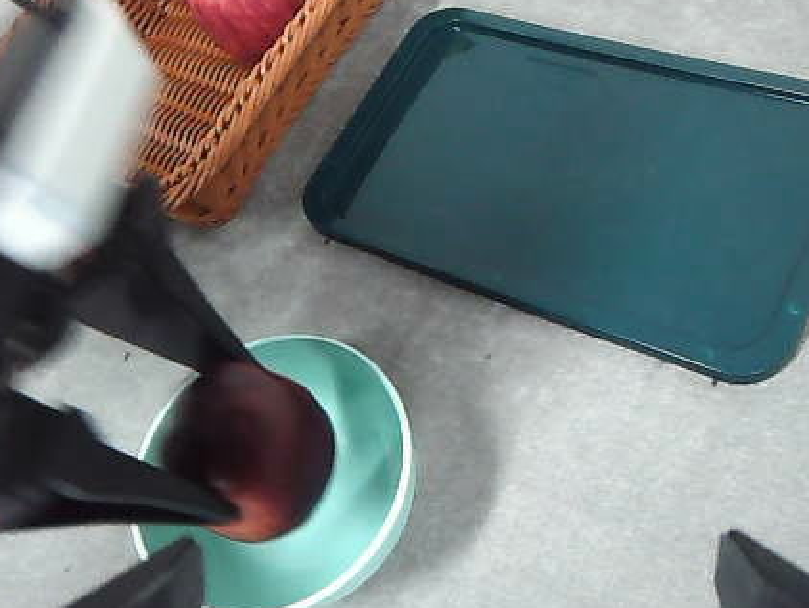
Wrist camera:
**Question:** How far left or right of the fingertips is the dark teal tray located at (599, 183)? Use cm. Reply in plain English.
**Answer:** The left-right offset of the dark teal tray located at (599, 183) with respect to the end effector is 7.0cm to the right.

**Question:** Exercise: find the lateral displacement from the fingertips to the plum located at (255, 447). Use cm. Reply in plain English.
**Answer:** The lateral move that lines the hand up with the plum located at (255, 447) is 7.2cm to the left.

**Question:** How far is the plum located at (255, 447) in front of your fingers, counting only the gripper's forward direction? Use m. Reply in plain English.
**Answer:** The axial distance from the jaws to the plum located at (255, 447) is 0.166m.

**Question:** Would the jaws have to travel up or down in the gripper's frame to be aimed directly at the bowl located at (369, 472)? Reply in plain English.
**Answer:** To aim directly at the bowl located at (369, 472), the end effector must shift, in its own frame, down.

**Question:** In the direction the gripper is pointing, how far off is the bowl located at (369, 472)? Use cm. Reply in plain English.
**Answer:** The fingertips would come level with the bowl located at (369, 472) after a forward move of 23.5cm.

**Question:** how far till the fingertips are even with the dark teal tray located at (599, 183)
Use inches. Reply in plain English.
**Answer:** In the gripper's forward direction, the gap from the tips to the dark teal tray located at (599, 183) measures 13.0in.

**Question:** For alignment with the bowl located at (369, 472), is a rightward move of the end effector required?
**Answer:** No

